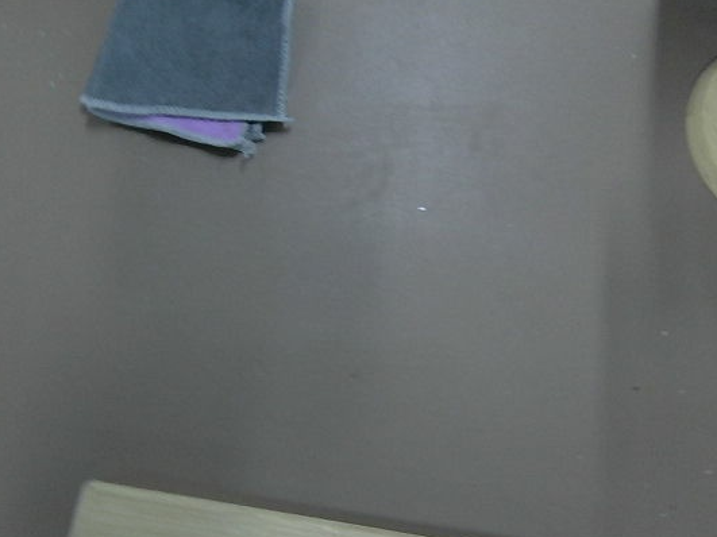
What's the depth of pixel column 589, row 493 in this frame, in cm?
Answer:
39.1 cm
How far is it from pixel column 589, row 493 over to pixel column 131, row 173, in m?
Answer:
0.358 m
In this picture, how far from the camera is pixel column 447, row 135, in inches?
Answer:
17.5 in
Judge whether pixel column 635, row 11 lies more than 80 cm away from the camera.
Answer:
Nope
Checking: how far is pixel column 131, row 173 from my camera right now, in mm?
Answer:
410 mm
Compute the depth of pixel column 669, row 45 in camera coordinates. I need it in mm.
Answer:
484 mm
